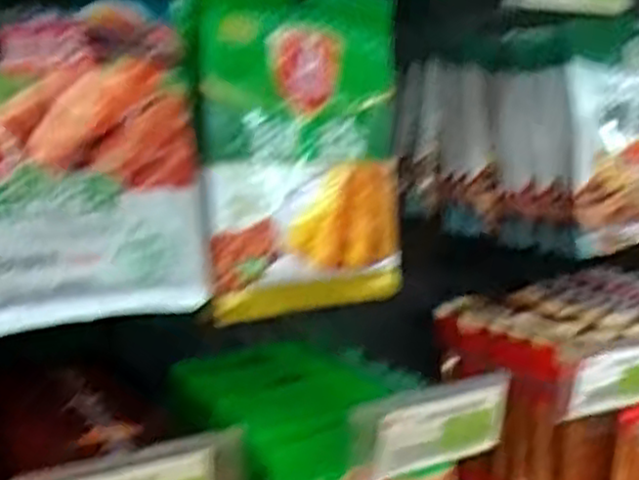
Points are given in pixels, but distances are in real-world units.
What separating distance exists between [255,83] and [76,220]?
0.381ft

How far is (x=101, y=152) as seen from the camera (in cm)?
37.7

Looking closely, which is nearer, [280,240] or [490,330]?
[280,240]

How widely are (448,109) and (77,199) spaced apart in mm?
390

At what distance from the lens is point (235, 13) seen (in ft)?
1.26

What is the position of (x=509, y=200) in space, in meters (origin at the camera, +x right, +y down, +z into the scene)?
(0.160, -0.033, 0.619)

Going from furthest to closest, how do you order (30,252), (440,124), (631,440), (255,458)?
(440,124)
(631,440)
(255,458)
(30,252)

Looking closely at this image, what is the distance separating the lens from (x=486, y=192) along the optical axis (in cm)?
64.2

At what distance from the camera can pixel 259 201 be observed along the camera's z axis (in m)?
0.40

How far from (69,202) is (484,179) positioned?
0.38 metres

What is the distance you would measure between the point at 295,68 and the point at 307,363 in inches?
9.91

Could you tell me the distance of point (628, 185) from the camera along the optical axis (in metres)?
0.56

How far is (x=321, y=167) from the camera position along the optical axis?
0.43m

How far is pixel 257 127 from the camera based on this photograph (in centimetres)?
39.7

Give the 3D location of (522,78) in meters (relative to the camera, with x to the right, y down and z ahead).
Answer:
(0.163, -0.130, 0.590)

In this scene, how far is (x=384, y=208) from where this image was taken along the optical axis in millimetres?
459

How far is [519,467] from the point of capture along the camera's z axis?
0.69 meters

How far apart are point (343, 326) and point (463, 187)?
0.29m

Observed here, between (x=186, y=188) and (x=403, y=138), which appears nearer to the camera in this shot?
(x=186, y=188)

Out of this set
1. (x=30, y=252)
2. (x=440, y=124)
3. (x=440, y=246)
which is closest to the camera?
(x=30, y=252)

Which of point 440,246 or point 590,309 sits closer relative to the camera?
point 590,309

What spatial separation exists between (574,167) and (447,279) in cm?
47.5

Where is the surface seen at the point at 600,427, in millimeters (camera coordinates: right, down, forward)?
(247, 165, 643)
